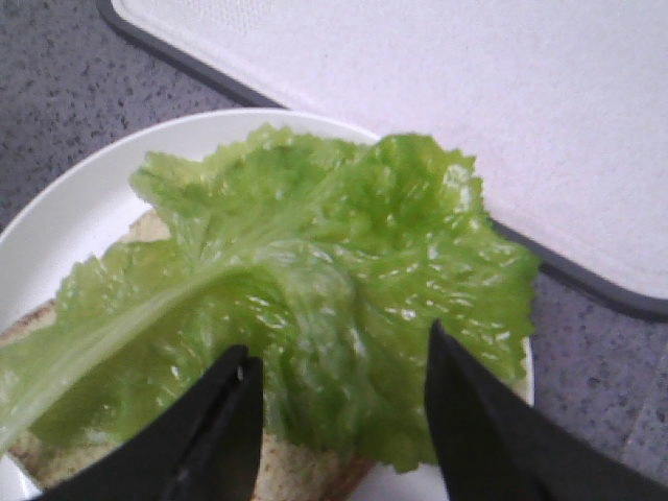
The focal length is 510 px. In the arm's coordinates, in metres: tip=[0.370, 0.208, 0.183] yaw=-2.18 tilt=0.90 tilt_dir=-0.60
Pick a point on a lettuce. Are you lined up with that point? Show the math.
Lettuce: at (314, 251)
Going straight down, the gripper lands at: (345, 400)
Error right in the image ≈ -0.008 m
Error up in the image ≈ 0.041 m
Image right, in the arm's axes = (cos(yaw), sin(yaw)) = (cos(-2.18), sin(-2.18)) = (-0.572, -0.820)
Image up, in the arm's axes = (-sin(yaw), cos(yaw)) = (0.820, -0.572)
Move = error right · image right + error up · image up = -0.008 · (-0.572, -0.820) + 0.041 · (0.820, -0.572) = (0.038, -0.017) m
Target = tip + move = (0.370, 0.208) + (0.038, -0.017) = (0.408, 0.191) m
Distance to move = √(0.038² + (-0.017)²) = 0.042 m
Lined up (within 0.02 m)? 0.042 ≥ 0.02, so no
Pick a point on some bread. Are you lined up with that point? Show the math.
Bread: at (295, 474)
Going straight down, the gripper lands at: (345, 400)
Error right in the image ≈ -0.015 m
Error up in the image ≈ -0.014 m
Image right, in the arm's axes = (cos(yaw), sin(yaw)) = (cos(-2.18), sin(-2.18)) = (-0.572, -0.820)
Image up, in the arm's axes = (-sin(yaw), cos(yaw)) = (0.820, -0.572)
Move = error right · image right + error up · image up = -0.015 · (-0.572, -0.820) + (-0.014) · (0.820, -0.572) = (-0.003, 0.020) m
Target = tip + move = (0.370, 0.208) + (-0.003, 0.020) = (0.367, 0.228) m
Distance to move = √((-0.003)² + 0.020²) = 0.02022 m
Lined up (within 0.02 m)? 0.02022 ≥ 0.02, so no
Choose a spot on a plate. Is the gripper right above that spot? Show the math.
Plate: at (89, 208)
Going straight down, the gripper lands at: (345, 400)
Error right in the image ≈ -0.095 m
Error up in the image ≈ 0.080 m
Image right, in the arm's axes = (cos(yaw), sin(yaw)) = (cos(-2.18), sin(-2.18)) = (-0.572, -0.820)
Image up, in the arm's axes = (-sin(yaw), cos(yaw)) = (0.820, -0.572)
Move = error right · image right + error up · image up = -0.095 · (-0.572, -0.820) + 0.080 · (0.820, -0.572) = (0.120, 0.032) m
Target = tip + move = (0.370, 0.208) + (0.120, 0.032) = (0.490, 0.240) m
Distance to move = √(0.120² + 0.032²) = 0.124 m
Lined up (within 0.02 m)? 0.124 ≥ 0.02, so no
